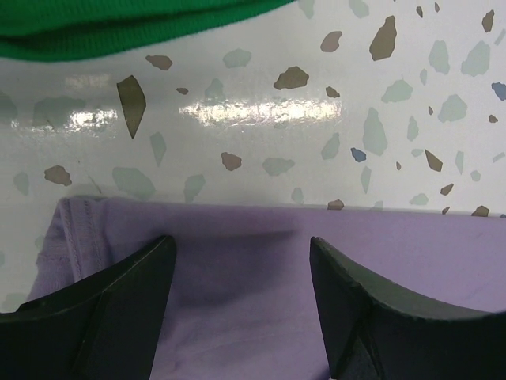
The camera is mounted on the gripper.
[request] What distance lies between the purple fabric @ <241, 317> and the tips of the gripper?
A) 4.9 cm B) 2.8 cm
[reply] A
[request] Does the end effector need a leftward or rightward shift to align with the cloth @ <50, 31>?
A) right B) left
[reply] B
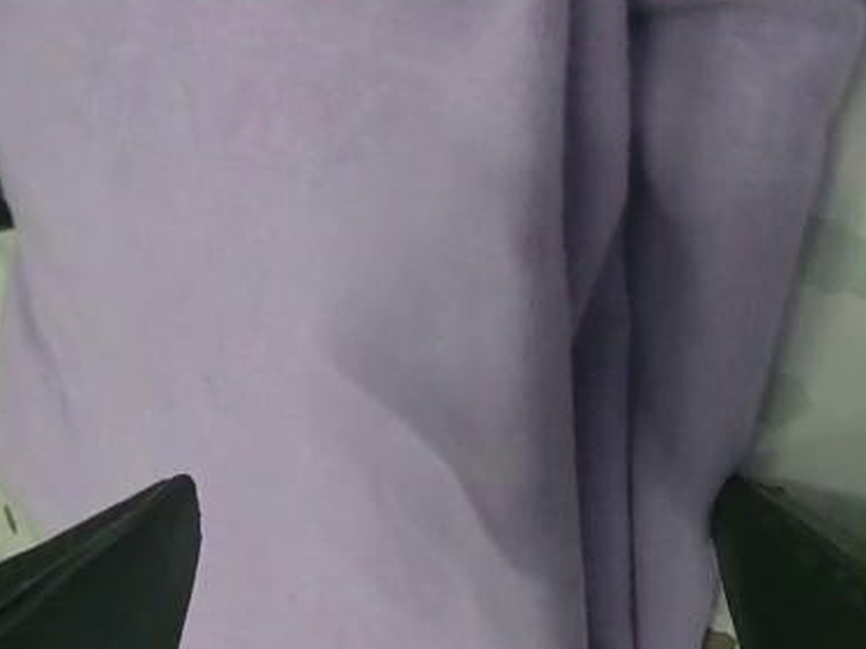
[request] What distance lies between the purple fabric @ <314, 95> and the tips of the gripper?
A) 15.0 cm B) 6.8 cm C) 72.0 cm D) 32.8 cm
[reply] B
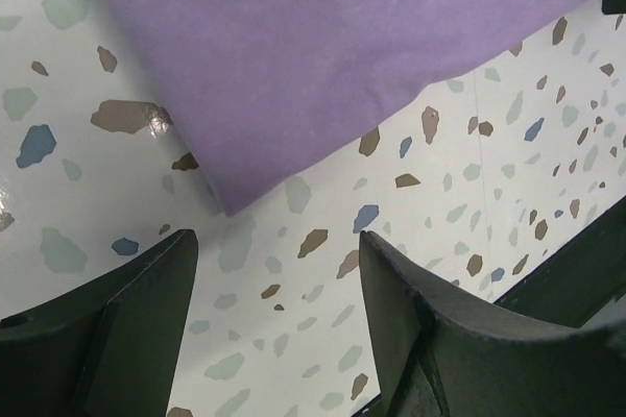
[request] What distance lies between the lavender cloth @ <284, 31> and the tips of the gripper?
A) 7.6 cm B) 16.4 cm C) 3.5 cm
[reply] A
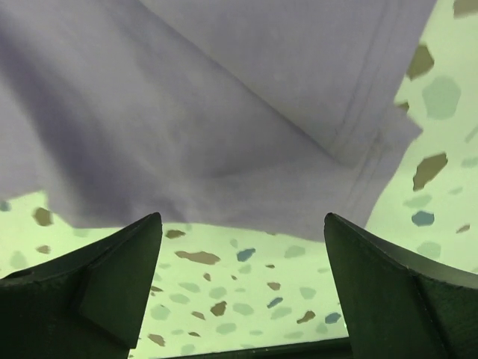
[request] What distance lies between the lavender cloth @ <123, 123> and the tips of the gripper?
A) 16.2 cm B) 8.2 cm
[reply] B
